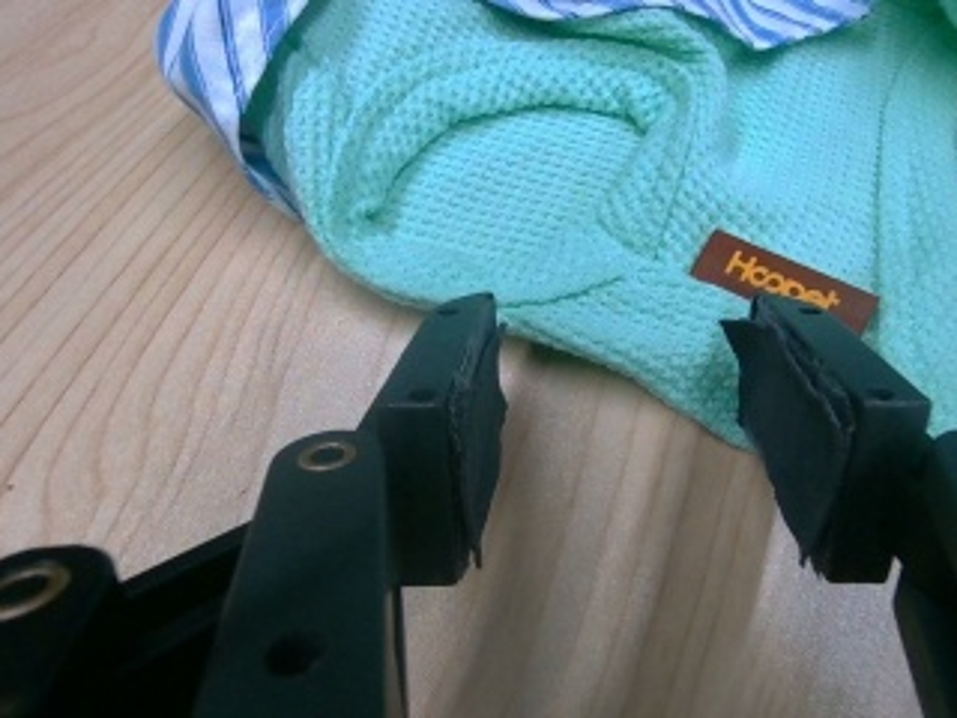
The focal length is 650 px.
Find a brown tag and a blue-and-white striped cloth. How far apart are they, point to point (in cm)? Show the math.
Brown tag: at (737, 264), depth ≈ 10.7 cm
Blue-and-white striped cloth: at (219, 37), depth ≈ 10.5 cm
Gap in the image plane ≈ 9.3 cm
Depth gap = 10.7 − 10.5 = 0.2 cm
Total distance = √(gap in the image plane² + depth gap²) = √(9.3² + 0.2²) = 9.3 cm
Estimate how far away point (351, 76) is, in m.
0.116
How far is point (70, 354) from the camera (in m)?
0.113
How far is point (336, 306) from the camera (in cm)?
11.9
